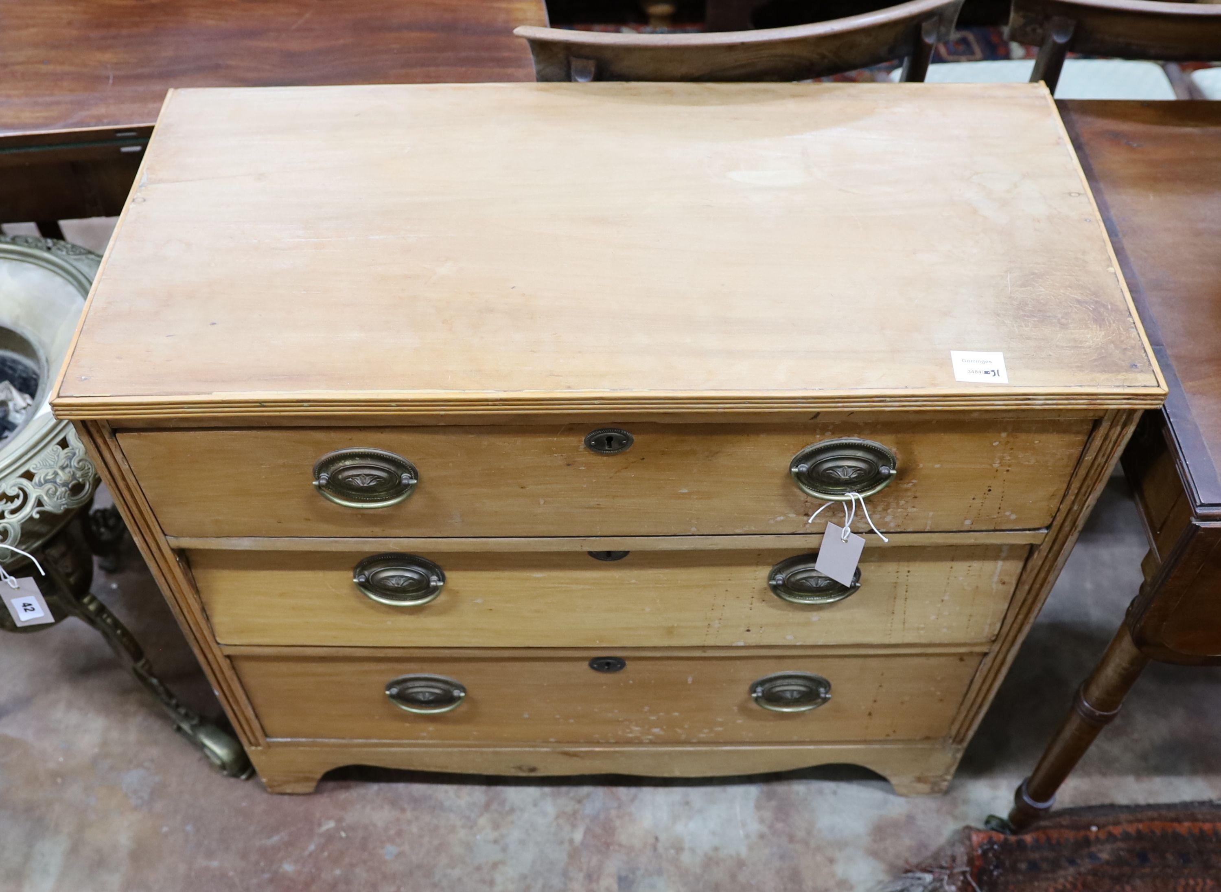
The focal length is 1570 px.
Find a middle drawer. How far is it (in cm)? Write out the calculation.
Location: (602, 600)
Edges: (205, 600), (1011, 594)
Apparent span = √((1011 − 205)² + (600 − 594)²) = 806 px
Real span ≈ 79.8 cm
Depth = focal length × real span ÷ apparent span = 1570 × 79.8 ÷ 806 = 155.4 cm
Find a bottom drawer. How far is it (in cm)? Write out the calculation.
Location: (612, 699)
Edges: (252, 699), (960, 699)
Apparent span = 960 − 252 = 708 px
Real span ≈ 77.1 cm
Depth = focal length × real span ÷ apparent span = 1570 × 77.1 ÷ 708 = 171.0 cm
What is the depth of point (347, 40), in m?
1.748
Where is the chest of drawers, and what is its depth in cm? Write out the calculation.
Location: (609, 418)
Edges: (71, 418), (1156, 401)
Apparent span = √((1156 − 71)² + (418 − 401)²) = 1085 px
Real span ≈ 100.0 cm
Depth = focal length × real span ÷ apparent span = 1570 × 100.0 ÷ 1085 = 144.7 cm
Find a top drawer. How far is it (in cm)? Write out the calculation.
Location: (602, 484)
Edges: (141, 484), (1071, 469)
Apparent span = √((1071 − 141)² + (484 − 469)²) = 930 px
Real span ≈ 83.3 cm
Depth = focal length × real span ÷ apparent span = 1570 × 83.3 ÷ 930 = 140.6 cm
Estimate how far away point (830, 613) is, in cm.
157.5
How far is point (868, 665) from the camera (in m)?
1.653
